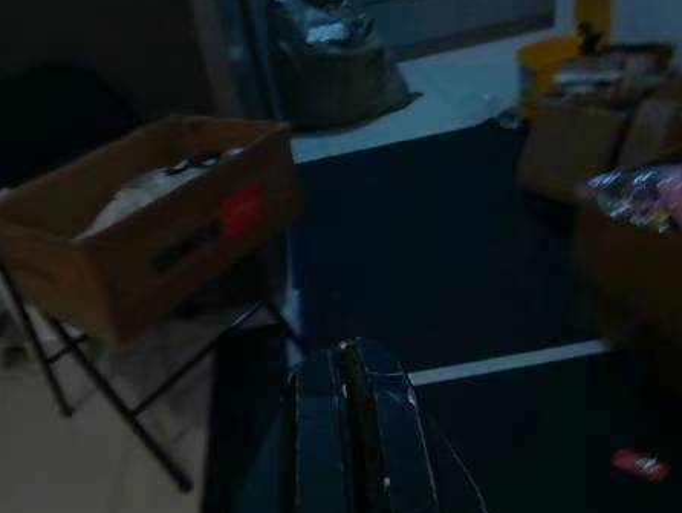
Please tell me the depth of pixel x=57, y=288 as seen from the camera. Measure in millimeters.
889 millimeters.
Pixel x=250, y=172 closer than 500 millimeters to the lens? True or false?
False.
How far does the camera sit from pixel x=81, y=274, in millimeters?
834 millimeters.
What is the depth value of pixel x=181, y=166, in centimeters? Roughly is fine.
110 centimeters.
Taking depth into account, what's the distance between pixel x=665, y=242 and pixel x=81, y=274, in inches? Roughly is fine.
35 inches.
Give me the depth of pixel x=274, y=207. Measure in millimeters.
1086 millimeters.
